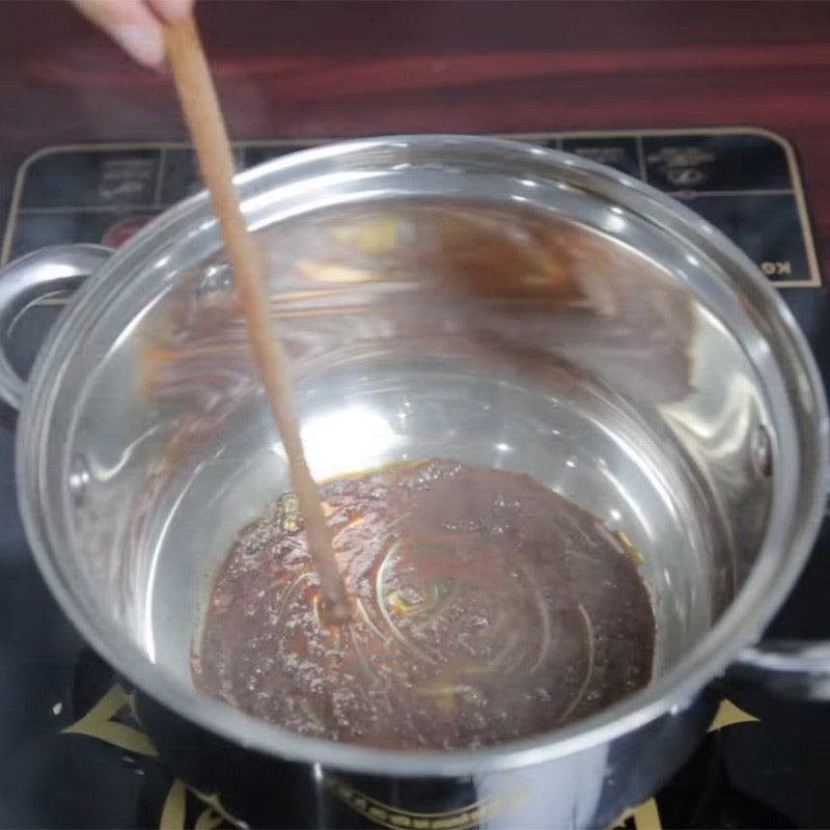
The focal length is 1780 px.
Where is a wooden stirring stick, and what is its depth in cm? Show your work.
Location: (252, 291)
Edges: (177, 25), (339, 618)
Size in pixels = √((339 − 177)² + (618 − 25)²) = 615 px
Physical size ≈ 18.0 cm
Distance = focal length × physical size / size in pixels = 1780 × 18.0 / 615 = 52.1 cm
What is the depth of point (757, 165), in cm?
66.7
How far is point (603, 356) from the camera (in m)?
0.636
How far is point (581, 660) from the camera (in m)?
0.566
